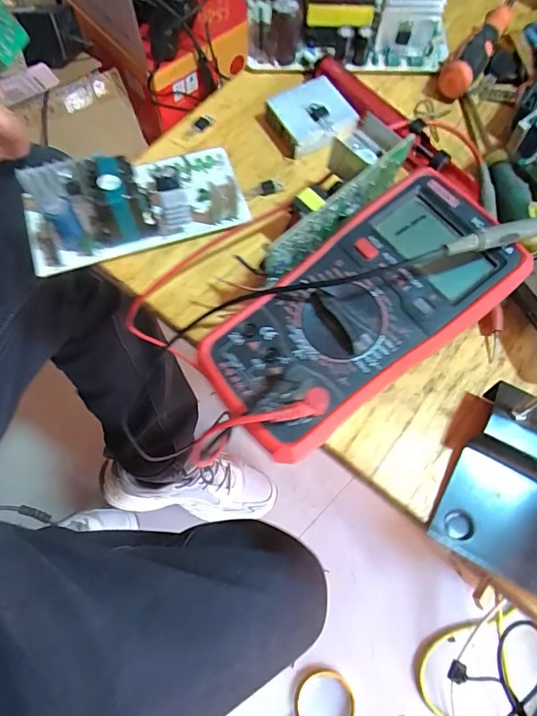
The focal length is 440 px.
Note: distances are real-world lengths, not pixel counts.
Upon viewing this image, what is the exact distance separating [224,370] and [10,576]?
244 mm

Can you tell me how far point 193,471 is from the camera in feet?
2.097

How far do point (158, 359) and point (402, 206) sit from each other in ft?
1.219

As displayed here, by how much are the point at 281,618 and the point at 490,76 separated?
0.483m

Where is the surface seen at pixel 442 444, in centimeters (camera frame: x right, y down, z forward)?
(10.5, 5.3, 26.3)

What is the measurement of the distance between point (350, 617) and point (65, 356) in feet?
1.953

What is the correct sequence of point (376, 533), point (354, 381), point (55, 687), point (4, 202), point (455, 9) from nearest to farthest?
1. point (354, 381)
2. point (55, 687)
3. point (4, 202)
4. point (455, 9)
5. point (376, 533)

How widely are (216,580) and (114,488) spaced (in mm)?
368

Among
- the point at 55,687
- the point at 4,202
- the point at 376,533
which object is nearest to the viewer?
the point at 55,687

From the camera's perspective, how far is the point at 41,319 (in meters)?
0.411

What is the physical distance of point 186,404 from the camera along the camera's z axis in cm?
61.8

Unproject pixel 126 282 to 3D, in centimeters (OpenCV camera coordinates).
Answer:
(-9.7, -5.0, 29.9)

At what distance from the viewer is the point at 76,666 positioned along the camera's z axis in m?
0.298

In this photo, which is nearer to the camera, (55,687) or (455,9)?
(55,687)

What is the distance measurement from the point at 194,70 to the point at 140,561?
796mm

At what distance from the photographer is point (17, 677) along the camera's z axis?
28.6 cm

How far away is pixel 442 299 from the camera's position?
248mm

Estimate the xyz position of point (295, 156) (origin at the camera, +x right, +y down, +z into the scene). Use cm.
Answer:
(2.0, -14.9, 34.2)

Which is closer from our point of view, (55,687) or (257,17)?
(55,687)

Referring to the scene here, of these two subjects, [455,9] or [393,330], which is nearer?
[393,330]

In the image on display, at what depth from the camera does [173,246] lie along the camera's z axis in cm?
30.9

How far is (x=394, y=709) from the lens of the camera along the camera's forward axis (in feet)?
2.105

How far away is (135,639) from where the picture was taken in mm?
322
